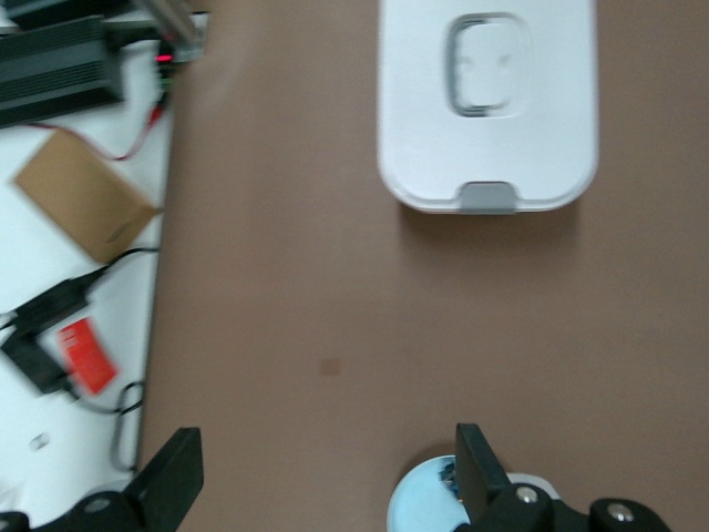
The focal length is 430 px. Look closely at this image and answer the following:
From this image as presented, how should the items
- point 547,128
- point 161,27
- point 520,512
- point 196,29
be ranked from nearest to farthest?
point 520,512
point 547,128
point 161,27
point 196,29

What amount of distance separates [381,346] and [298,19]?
0.536 meters

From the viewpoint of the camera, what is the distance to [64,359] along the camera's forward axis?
66.9 centimetres

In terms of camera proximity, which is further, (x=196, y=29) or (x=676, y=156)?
(x=196, y=29)

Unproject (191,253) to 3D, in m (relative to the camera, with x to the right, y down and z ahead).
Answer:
(-0.262, -0.028, 0.673)

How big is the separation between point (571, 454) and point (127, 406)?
2.128 feet

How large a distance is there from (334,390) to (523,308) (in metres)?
0.296

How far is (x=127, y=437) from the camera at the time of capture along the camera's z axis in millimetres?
650

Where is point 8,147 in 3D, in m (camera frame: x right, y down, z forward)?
(-0.590, -0.207, 0.719)

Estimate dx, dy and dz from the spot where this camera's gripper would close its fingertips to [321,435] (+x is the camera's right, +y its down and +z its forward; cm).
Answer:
(-4.2, 17.7, 45.9)

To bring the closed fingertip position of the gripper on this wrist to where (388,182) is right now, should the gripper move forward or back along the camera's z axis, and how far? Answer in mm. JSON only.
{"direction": "forward", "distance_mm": 329}

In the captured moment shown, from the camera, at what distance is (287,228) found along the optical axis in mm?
658

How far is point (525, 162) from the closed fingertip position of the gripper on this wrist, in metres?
0.403

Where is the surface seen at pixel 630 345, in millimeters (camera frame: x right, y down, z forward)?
(375, 102, 584)

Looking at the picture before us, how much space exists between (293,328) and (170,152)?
1.154 ft

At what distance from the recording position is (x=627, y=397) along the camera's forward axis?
578 millimetres

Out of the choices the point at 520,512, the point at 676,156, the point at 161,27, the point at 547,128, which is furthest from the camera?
the point at 161,27

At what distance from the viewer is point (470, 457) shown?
127 mm

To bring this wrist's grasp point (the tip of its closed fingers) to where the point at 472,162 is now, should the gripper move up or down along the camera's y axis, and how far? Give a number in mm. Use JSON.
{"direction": "up", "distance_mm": 183}

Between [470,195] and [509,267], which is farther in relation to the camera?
[509,267]

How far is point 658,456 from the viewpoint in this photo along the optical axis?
1.861ft

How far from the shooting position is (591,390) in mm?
585

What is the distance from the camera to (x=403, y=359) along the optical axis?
619 mm

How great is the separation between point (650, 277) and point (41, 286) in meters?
0.921

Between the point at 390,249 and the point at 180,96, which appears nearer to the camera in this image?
the point at 390,249

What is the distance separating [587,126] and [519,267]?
0.214m

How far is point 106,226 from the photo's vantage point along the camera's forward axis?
64.9 centimetres
